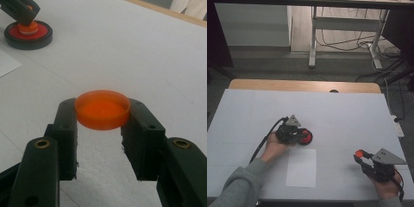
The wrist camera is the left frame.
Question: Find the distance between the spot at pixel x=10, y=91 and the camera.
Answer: 19.2 centimeters

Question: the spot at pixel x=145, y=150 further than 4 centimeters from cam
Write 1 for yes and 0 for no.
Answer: 1

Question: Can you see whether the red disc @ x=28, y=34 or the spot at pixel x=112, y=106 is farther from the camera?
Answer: The red disc @ x=28, y=34

